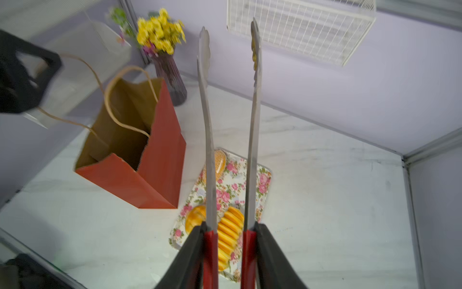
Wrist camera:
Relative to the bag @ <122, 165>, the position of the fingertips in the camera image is lower.
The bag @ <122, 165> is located 23.0 cm from the end effector's fingertips.
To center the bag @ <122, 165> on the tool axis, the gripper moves 16.7 cm to the left and 5.6 cm down.
